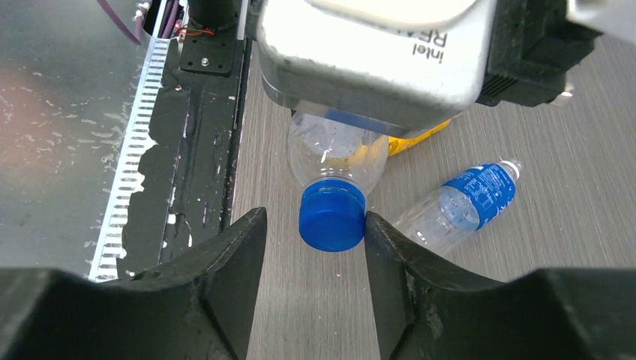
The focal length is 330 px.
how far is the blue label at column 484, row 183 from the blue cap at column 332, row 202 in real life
A straight line from the blue cap at column 332, row 202 to the blue label at column 484, row 183 would be 11.9 inches long.
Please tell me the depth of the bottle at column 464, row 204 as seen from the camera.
From where the picture was taken, the bottle at column 464, row 204 is about 14.4 inches away.
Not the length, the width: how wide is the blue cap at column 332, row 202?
From the image, the width of the blue cap at column 332, row 202 is estimated at 1.1 inches.
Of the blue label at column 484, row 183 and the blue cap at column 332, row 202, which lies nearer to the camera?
Of the blue label at column 484, row 183 and the blue cap at column 332, row 202, nearest the camera position is the blue cap.
